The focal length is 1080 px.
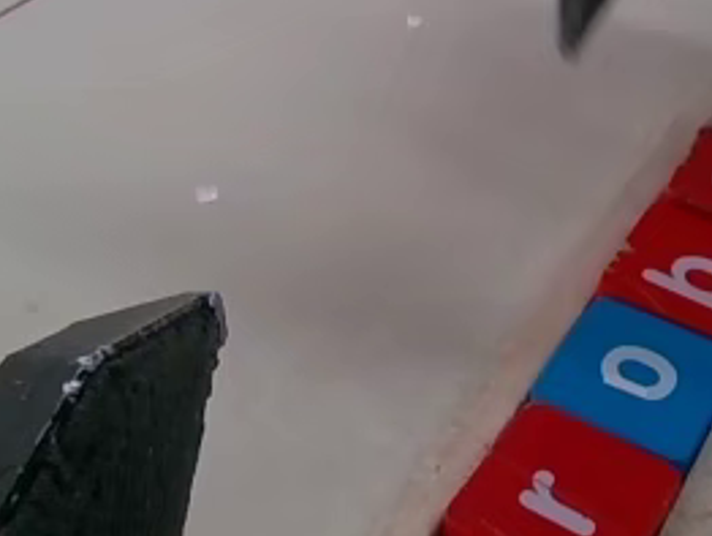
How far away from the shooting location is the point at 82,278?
0.22 m

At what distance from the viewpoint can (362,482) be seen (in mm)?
180

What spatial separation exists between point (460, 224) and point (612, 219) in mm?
34

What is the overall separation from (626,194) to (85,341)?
0.576 feet

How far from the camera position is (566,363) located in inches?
7.66

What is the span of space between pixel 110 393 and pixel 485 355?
0.429ft

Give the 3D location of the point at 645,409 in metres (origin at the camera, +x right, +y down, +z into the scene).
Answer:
(0.051, 0.025, 0.186)

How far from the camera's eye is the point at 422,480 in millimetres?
181

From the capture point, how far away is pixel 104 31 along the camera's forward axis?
0.29 meters

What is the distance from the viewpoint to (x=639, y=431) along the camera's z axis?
18.3 centimetres

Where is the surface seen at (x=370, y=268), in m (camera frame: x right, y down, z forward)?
(0.003, 0.000, 0.219)

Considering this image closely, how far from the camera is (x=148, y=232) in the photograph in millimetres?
228

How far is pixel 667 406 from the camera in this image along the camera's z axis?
18.6 centimetres

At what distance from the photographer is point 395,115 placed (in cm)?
25.8

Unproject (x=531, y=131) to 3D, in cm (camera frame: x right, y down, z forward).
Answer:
(4.2, -3.2, 25.4)

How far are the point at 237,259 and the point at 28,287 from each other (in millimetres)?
40
